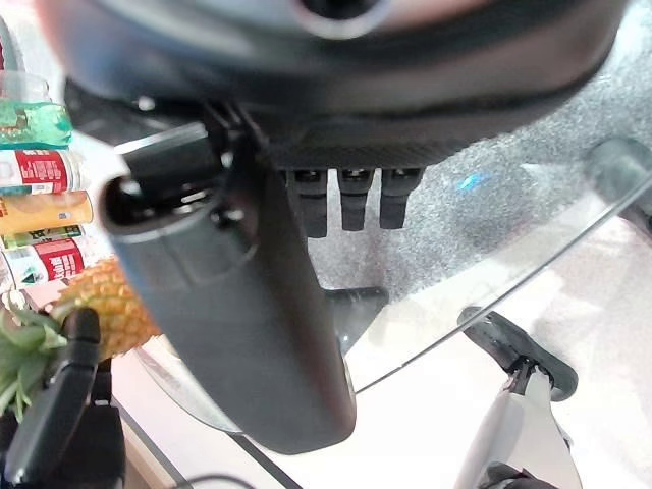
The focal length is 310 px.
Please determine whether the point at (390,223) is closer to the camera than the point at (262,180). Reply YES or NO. NO
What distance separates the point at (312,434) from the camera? 0.078 m
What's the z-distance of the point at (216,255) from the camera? 0.045 m
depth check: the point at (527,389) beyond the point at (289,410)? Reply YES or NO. YES
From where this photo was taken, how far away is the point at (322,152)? 0.064 m
